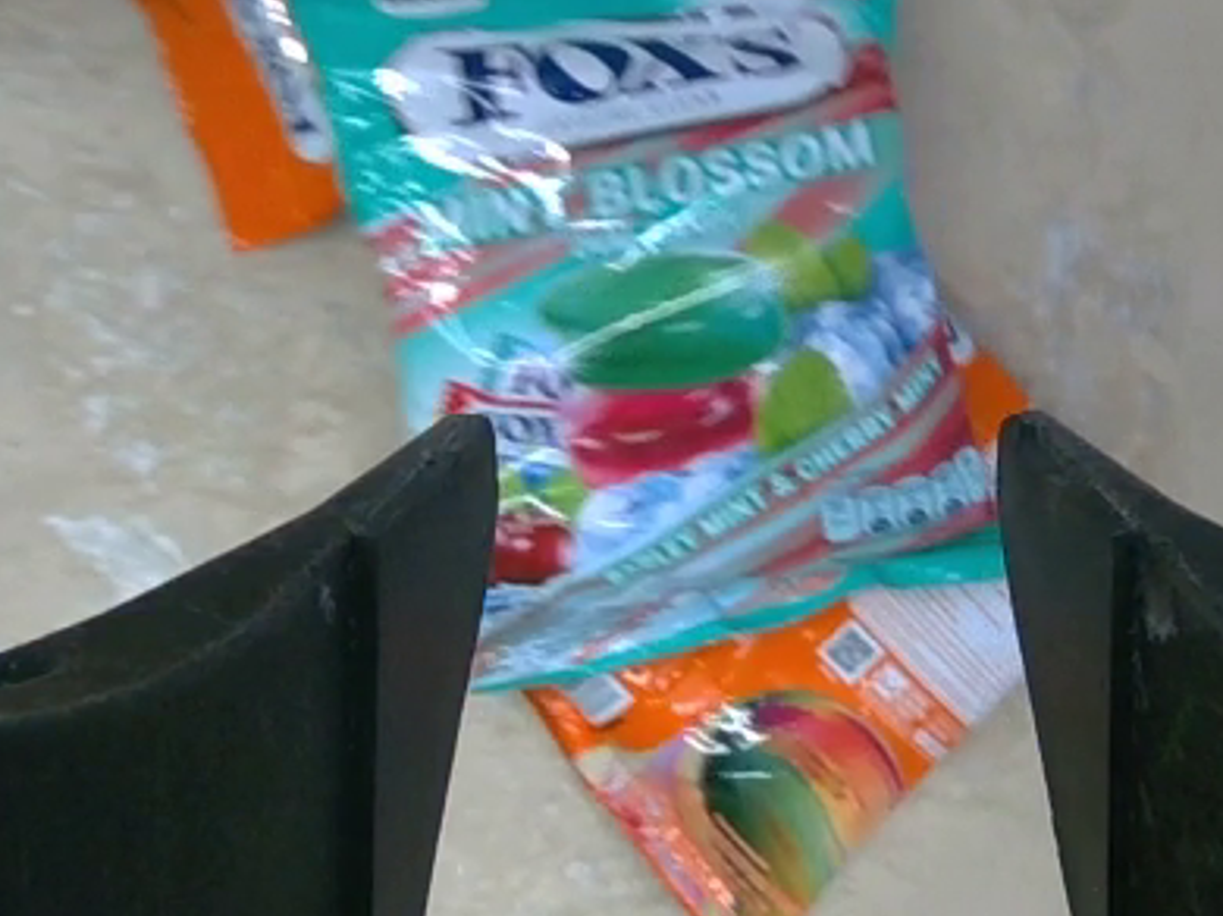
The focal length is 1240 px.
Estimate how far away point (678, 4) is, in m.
0.27
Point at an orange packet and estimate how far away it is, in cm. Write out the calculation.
Pixel: (751, 757)
Opposite edges: (636, 842), (965, 585)
Span in the image = √((965 - 636)² + (842 - 585)²) = 417 px
True span ≈ 10.5 cm
Depth = focal length × true span / span in the image = 1240 × 10.5 / 417 = 31.2 cm
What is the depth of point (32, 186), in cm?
28.2
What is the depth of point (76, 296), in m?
0.29
